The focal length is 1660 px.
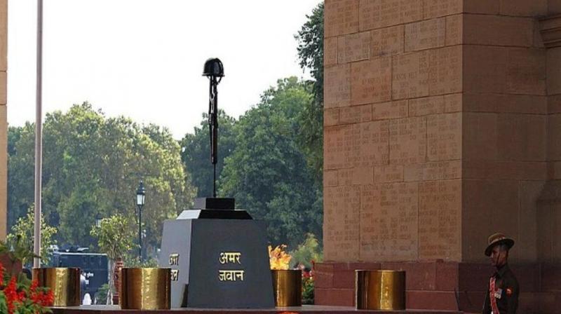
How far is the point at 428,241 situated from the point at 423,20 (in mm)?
2353

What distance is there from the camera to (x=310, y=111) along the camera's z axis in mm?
41250

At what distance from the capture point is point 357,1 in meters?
18.8

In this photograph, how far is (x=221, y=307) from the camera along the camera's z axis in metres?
12.6

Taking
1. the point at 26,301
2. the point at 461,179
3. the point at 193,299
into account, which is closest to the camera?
the point at 26,301

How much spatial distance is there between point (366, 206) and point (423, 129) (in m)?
1.34

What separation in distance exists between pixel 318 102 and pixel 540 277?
23058mm

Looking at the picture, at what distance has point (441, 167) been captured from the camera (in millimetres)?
17266

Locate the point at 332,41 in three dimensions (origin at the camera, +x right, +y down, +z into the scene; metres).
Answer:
(0.61, -1.34, 19.25)

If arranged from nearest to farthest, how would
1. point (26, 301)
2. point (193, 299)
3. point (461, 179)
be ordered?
point (26, 301) < point (193, 299) < point (461, 179)

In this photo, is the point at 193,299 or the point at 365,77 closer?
the point at 193,299

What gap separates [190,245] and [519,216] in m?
5.68

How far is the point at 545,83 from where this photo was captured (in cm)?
1758

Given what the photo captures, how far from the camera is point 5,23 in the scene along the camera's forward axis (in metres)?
14.5

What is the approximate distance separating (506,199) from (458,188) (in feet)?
2.04

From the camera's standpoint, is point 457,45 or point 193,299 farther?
point 457,45

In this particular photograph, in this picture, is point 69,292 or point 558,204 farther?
point 558,204

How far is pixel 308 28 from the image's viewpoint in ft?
146

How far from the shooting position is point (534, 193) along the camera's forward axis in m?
17.5

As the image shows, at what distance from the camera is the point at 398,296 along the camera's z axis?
524 inches

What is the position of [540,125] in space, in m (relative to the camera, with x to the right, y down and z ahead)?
(2.75, -0.33, 17.61)

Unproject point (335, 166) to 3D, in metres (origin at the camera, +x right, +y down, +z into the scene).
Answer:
(0.63, 0.11, 19.06)

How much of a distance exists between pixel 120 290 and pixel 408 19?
655cm
